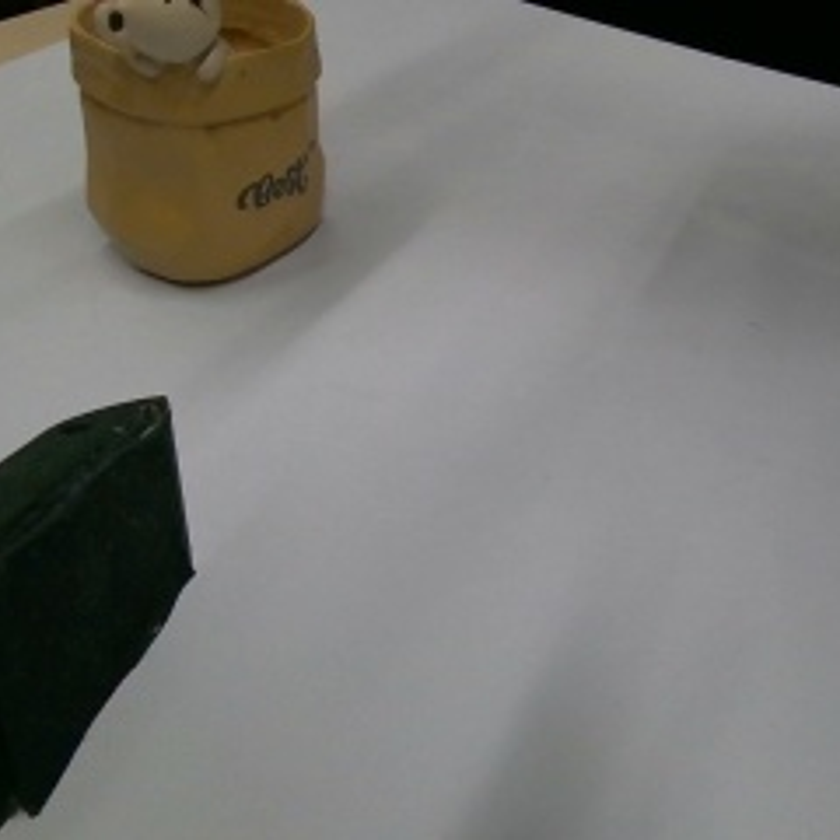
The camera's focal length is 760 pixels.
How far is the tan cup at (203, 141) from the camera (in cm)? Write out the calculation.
Real size ≈ 7.3 cm
Edge pixels: (88, 149), (315, 134)
Apparent size = √((315 − 88)² + (149 − 134)²) = 227 px
Distance from the camera = focal length × real size / apparent size = 760 × 7.3 / 227 = 24.4 cm
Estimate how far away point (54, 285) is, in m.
0.26
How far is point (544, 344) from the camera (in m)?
0.27
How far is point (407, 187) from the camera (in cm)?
33.5
